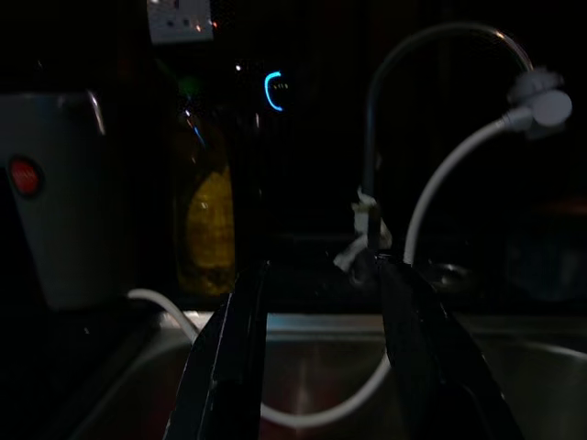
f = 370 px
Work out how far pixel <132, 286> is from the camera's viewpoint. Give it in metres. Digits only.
0.449
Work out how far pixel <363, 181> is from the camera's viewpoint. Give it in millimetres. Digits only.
433
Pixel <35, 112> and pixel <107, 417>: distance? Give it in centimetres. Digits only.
29.7
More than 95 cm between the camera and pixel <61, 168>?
no
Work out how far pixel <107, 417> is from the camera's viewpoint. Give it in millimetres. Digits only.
323
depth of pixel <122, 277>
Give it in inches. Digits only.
17.2
